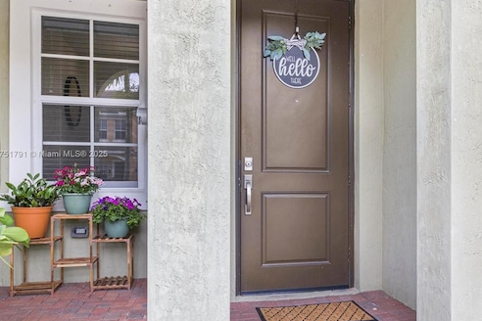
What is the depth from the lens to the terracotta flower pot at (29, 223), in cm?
321.5
